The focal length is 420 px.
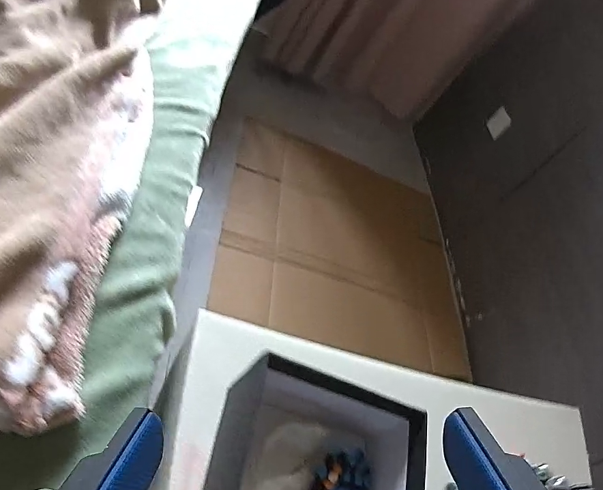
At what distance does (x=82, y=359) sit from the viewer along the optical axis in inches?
7.89

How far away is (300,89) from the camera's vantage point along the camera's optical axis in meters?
1.472

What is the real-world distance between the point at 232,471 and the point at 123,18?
1.335 feet

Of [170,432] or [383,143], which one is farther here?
[383,143]

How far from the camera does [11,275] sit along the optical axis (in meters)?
0.174

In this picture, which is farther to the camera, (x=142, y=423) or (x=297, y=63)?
(x=297, y=63)

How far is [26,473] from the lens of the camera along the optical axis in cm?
15.2

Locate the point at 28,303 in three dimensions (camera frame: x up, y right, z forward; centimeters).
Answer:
(-2.5, -13.6, 17.6)

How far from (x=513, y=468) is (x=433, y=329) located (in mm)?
1000

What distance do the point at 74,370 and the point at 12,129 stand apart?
151mm

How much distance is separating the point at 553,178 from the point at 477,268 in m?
0.337

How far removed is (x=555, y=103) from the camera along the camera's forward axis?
39.00 inches

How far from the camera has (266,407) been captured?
227 mm

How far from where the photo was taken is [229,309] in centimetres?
79.7

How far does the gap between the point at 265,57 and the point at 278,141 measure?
1.361 feet

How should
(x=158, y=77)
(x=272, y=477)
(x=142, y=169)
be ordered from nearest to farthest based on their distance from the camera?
(x=272, y=477) → (x=142, y=169) → (x=158, y=77)

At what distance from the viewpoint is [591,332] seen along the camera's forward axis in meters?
0.712

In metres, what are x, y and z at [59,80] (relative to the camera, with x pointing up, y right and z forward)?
(0.123, -0.170, 0.248)

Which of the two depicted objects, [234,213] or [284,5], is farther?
[284,5]

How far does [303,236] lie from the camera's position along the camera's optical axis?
1013mm

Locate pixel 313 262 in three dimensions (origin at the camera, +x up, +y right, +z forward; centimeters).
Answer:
(-4.0, 2.8, 97.5)

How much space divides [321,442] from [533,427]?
0.252 metres

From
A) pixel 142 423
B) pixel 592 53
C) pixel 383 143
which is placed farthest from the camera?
pixel 383 143
